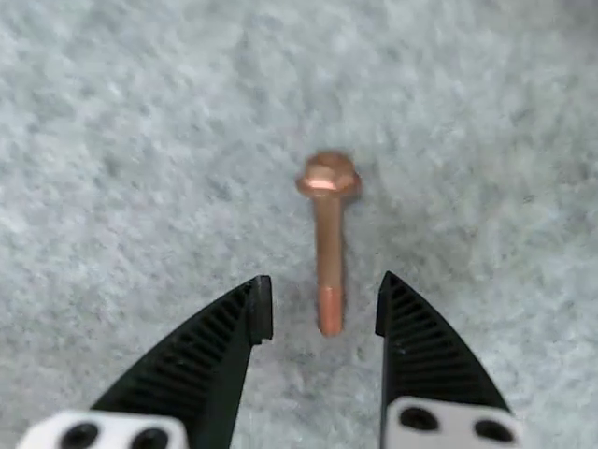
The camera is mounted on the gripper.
the grey table at <113, 140> distance from viewpoint: 14.3 cm
camera depth of the copper bolt at <327, 220>: 14.9 cm
camera proximity the point at <498, 376> vs the point at <274, 155>: the point at <274, 155>
distance from camera to the point at <360, 99>: 14.1 cm
distance from camera to the point at <333, 261>: 15.6 cm
